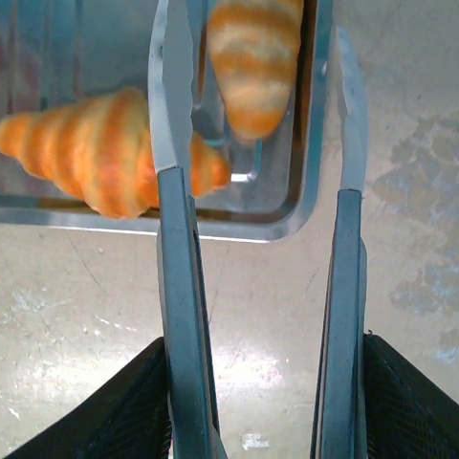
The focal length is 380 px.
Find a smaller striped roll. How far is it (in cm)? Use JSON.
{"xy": [252, 67], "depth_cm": 22.7}
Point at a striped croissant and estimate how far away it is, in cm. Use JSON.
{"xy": [99, 153], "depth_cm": 21.5}
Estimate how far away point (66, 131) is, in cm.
21.9
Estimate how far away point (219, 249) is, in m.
0.273
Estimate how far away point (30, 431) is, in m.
0.278
